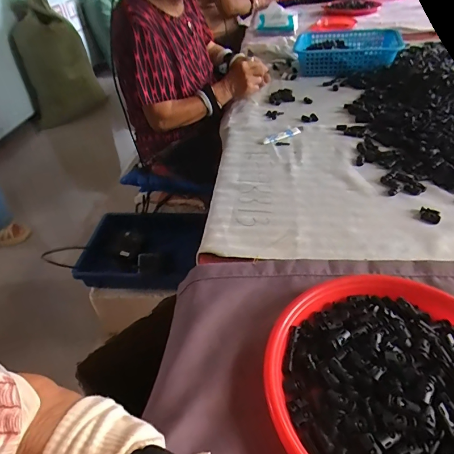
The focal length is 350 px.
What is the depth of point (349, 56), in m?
1.069
